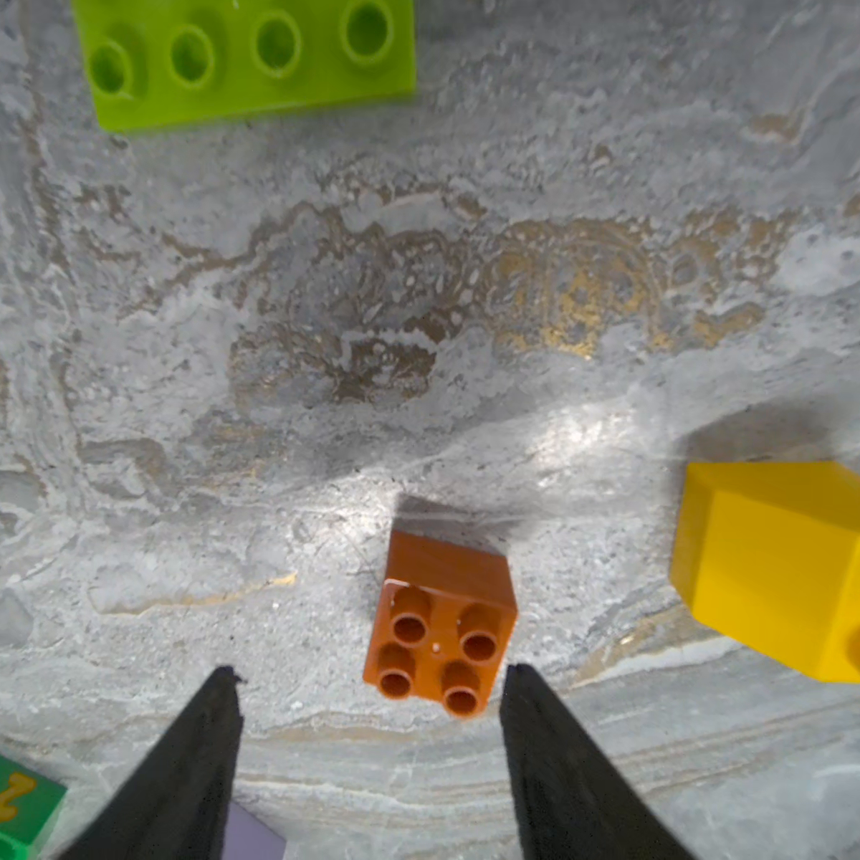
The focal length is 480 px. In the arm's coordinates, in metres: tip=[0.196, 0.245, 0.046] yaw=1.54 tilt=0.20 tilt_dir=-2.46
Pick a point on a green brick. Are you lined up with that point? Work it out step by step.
Green brick: at (180, 61)
Going straight down, the gripper lands at: (390, 628)
Error right in the picture ≈ -0.043 m
Error up in the picture ≈ 0.110 m
Picture right, in the arm's axes = (cos(yaw), sin(yaw)) = (cos(1.54), sin(1.54)) = (0.031, 1.000)
Picture up, in the arm's axes = (-sin(yaw), cos(yaw)) = (-1.000, 0.031)
Move = error right × picture right + error up × picture up = -0.043 × (0.031, 1.000) + 0.110 × (-1.000, 0.031) = (-0.111, -0.040) m
Goal = tip + move = (0.196, 0.245) + (-0.111, -0.040) = (0.085, 0.205) m
Distance to move = √((-0.111)² + (-0.040)²) = 0.118 m
Lined up (within 0.02 m)? 0.118 ≥ 0.02, so no
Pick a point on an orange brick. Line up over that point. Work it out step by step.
Orange brick: at (448, 604)
Going straight down, the gripper lands at: (390, 628)
Error right in the picture ≈ 0.014 m
Error up in the picture ≈ 0.005 m
Picture right, in the arm's axes = (cos(yaw), sin(yaw)) = (cos(1.54), sin(1.54)) = (0.031, 1.000)
Picture up, in the arm's axes = (-sin(yaw), cos(yaw)) = (-1.000, 0.031)
Move = error right × picture right + error up × picture up = 0.014 × (0.031, 1.000) + 0.005 × (-1.000, 0.031) = (-0.005, 0.014) m
Goal = tip + move = (0.196, 0.245) + (-0.005, 0.014) = (0.191, 0.259) m
Distance to move = √((-0.005)² + 0.014²) = 0.015 m
Lined up already (within 0.02 m)? 0.015 < 0.02, so yes
